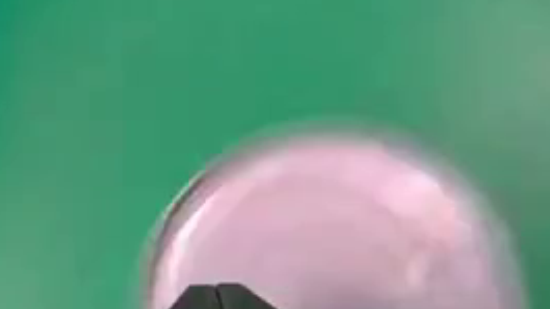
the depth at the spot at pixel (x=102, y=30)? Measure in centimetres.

22.0

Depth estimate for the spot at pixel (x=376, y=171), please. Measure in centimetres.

15.3

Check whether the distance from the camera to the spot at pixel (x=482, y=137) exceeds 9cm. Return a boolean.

True

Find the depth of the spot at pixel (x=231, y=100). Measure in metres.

0.202

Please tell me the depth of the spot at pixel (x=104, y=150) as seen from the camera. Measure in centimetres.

21.3

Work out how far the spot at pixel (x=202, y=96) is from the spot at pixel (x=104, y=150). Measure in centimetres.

3.7

